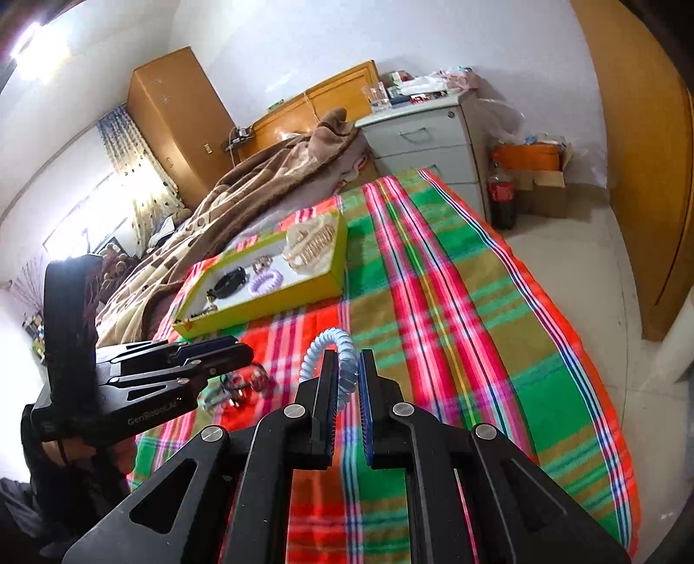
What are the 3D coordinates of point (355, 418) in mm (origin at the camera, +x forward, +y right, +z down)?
(176, 8, 91)

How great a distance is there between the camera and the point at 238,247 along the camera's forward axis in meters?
0.54

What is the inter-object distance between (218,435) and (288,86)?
1.98 m

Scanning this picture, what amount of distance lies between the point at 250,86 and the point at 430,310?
7.175ft

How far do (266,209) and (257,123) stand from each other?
1410 mm

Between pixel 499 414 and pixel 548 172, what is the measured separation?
3.533 feet

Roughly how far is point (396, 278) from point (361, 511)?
0.681 ft

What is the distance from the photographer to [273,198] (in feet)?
2.46

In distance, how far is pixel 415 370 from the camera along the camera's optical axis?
0.607ft

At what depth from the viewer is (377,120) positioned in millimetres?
804

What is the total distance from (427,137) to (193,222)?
1128mm

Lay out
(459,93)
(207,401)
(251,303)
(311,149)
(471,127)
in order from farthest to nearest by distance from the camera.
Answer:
1. (311,149)
2. (471,127)
3. (459,93)
4. (251,303)
5. (207,401)

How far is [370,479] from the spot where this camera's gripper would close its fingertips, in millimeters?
83

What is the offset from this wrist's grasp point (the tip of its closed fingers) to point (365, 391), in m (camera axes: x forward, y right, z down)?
(-0.041, 0.006, -0.002)

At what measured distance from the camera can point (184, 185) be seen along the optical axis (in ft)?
6.68

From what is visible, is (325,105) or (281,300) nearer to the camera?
(281,300)

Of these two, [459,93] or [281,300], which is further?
[459,93]

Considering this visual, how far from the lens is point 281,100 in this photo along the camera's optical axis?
1476 millimetres

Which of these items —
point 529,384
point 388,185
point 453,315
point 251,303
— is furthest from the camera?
point 388,185

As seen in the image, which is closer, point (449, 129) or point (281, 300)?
point (281, 300)

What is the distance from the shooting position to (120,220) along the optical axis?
6.102ft

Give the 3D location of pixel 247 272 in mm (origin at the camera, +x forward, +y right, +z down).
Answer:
(426, -163, -32)

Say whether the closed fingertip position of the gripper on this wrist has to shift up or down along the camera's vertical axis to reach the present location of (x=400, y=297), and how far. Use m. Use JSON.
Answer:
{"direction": "up", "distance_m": 0.031}

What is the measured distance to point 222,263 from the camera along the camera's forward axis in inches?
17.64

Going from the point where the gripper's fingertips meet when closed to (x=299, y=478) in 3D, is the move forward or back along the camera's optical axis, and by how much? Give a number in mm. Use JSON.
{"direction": "forward", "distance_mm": 24}

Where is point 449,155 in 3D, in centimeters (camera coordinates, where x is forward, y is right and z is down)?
(77.5, 35.3, -46.2)

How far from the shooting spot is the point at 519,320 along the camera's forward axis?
171 millimetres
